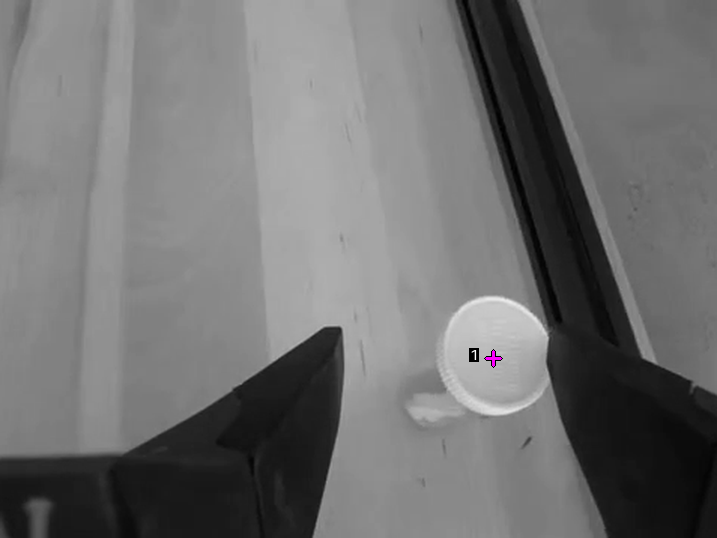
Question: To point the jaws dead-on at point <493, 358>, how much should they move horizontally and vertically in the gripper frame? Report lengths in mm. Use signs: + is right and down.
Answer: (8, 1)

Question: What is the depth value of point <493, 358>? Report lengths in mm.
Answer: 109

